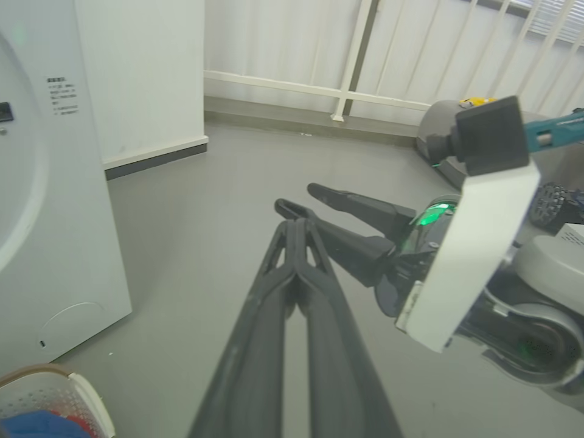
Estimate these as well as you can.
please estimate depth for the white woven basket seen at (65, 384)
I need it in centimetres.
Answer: About 46.3 cm from the camera.
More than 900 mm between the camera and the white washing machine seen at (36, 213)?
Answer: nope
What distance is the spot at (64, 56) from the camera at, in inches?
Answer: Around 13.4 in.
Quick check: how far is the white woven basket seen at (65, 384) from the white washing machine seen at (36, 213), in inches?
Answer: Roughly 10.6 in in a straight line.
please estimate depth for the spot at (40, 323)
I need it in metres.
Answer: Somewhere near 0.507 m.
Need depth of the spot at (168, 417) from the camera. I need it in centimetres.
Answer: 53.6 cm from the camera.
